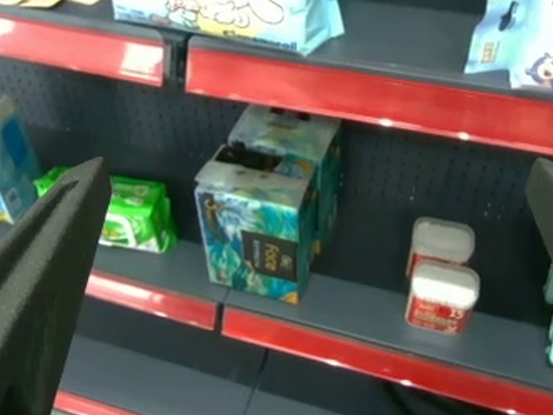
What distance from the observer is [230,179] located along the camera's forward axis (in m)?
0.660

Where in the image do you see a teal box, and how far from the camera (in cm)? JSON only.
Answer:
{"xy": [269, 207], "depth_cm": 64.5}

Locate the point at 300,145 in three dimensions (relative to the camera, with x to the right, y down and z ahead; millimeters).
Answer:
(32, -79, 713)

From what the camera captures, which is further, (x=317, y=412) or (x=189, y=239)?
(x=317, y=412)

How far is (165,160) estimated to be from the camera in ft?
3.105

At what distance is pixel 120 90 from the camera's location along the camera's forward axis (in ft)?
2.958

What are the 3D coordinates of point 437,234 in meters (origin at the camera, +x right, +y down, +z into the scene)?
(0.224, 0.038, 0.758)

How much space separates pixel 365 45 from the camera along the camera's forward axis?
1.613 ft

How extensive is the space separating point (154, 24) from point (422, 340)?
20.17 inches

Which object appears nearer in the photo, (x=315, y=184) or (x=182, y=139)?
(x=315, y=184)

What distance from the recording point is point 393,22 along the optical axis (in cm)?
52.6

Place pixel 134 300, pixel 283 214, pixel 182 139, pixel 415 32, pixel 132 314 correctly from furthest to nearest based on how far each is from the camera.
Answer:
pixel 132 314 > pixel 182 139 > pixel 134 300 > pixel 283 214 > pixel 415 32

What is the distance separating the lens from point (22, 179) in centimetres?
83.3

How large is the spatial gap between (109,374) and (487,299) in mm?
690

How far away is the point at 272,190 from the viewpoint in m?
0.651

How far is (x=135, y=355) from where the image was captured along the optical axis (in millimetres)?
1060

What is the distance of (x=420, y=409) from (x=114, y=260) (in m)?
0.620

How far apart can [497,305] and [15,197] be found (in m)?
0.724
